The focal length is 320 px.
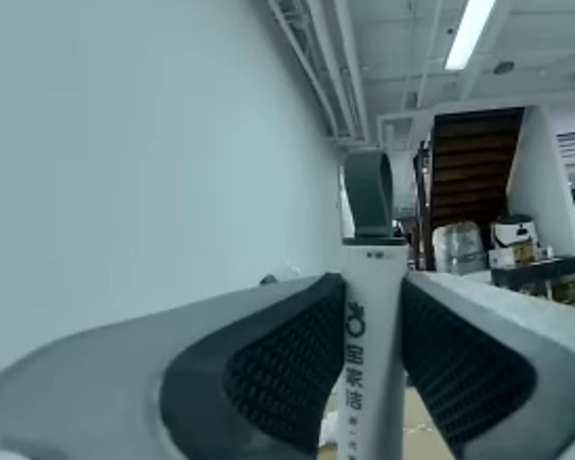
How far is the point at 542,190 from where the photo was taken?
10.016 ft

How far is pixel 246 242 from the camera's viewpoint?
1.555m

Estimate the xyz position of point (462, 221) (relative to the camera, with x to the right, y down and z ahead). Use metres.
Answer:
(2.512, -0.002, 4.265)

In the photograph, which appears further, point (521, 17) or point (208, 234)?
point (521, 17)

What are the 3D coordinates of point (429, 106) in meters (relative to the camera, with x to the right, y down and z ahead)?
(1.582, -1.352, 3.148)

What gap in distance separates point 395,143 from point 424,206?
1097mm

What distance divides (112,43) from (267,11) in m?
1.426

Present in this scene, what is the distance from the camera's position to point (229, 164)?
1.403 m

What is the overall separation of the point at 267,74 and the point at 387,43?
4.257ft

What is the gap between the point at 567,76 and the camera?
8.333 feet

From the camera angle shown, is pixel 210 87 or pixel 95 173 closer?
pixel 95 173

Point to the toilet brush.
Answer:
(368,456)

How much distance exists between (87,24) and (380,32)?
7.632ft

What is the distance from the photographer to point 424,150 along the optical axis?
13.887ft

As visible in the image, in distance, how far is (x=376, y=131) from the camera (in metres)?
3.680

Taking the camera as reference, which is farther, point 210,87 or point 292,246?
point 292,246

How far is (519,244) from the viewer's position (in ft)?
10.689

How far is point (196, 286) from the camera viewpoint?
1.152m
